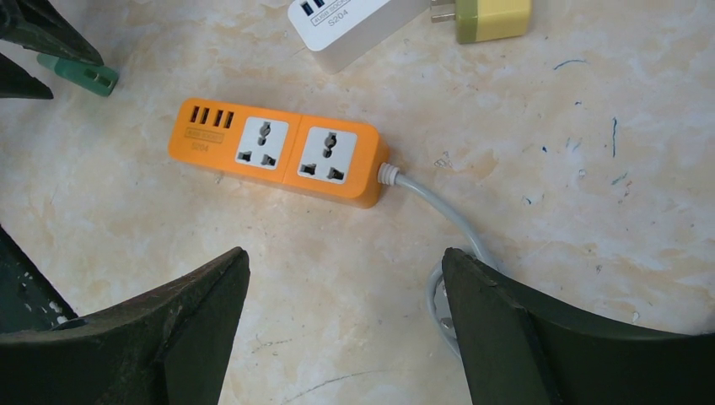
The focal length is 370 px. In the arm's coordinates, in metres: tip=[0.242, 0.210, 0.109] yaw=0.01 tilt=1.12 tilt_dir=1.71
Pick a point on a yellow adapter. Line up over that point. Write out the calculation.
Yellow adapter: pixel (311, 155)
Where the gripper would land: (389, 269)
Offset right in the picture ~ -0.044 m
Offset up in the picture ~ 0.070 m
Picture right, in the arm's axes = (cos(yaw), sin(yaw)) = (cos(0.01), sin(0.01)) = (1.000, 0.010)
Picture up, in the arm's axes = (-sin(yaw), cos(yaw)) = (-0.010, 1.000)
Move = offset right * picture right + offset up * picture up = -0.044 * (1.000, 0.010) + 0.070 * (-0.010, 1.000) = (-0.045, 0.070) m
New position = tip + move = (0.242, 0.210) + (-0.045, 0.070) = (0.197, 0.280) m
Length of the move = sqrt((-0.045)**2 + 0.070**2) = 0.083 m
Lined up before the move (within 0.02 m)? 0.083 >= 0.02, so no
